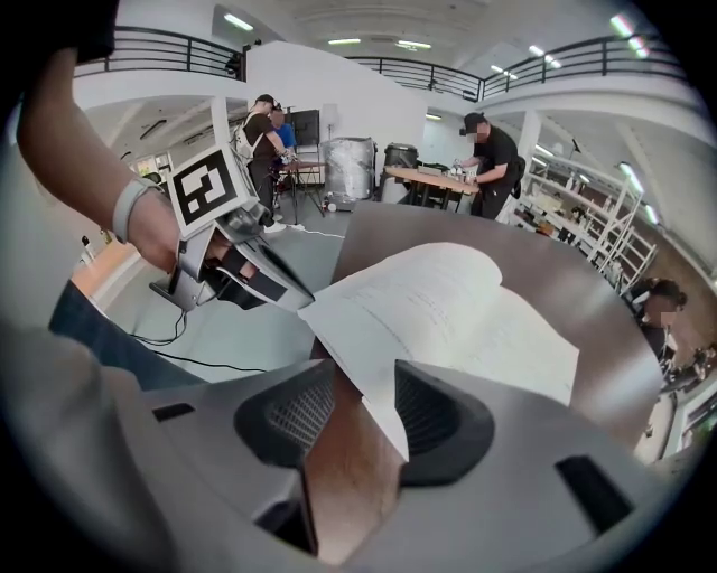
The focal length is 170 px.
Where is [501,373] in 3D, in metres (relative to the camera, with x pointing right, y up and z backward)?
(0.148, -0.099, -0.133)

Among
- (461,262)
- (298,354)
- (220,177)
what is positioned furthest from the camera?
(298,354)

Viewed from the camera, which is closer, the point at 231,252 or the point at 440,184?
the point at 231,252

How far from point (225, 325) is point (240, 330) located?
15.4 centimetres

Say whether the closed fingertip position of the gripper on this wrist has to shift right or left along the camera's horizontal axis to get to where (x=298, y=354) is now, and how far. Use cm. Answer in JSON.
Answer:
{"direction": "left", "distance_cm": 39.2}

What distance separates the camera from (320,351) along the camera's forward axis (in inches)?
7.05

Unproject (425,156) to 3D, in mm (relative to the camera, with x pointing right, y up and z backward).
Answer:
(2087, 4037, -4598)

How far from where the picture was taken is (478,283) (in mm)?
204

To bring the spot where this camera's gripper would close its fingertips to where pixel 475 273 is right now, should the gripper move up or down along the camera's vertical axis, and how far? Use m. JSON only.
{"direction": "up", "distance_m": 0.061}

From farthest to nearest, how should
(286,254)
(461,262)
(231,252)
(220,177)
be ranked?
(286,254) > (461,262) > (231,252) > (220,177)

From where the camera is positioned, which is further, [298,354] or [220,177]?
[298,354]

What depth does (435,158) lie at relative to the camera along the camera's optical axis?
15.071 ft

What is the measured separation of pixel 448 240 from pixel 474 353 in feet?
1.014

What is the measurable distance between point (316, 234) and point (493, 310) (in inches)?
79.60

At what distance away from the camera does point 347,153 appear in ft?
6.284

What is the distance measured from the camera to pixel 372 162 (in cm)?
214.8

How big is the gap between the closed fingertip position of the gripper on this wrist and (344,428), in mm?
83

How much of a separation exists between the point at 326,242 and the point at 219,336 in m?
1.381

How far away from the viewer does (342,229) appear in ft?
6.837

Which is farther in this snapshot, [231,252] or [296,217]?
[296,217]

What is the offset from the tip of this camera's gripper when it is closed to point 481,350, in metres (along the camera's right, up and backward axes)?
(0.138, -0.025, -0.047)

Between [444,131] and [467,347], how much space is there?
6.576m

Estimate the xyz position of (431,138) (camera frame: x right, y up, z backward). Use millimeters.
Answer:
(2244, 4497, -4193)

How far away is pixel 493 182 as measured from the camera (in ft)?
4.210

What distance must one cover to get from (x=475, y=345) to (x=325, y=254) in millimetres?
1658

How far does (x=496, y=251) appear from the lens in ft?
1.212

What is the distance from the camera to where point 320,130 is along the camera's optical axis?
8.798 ft
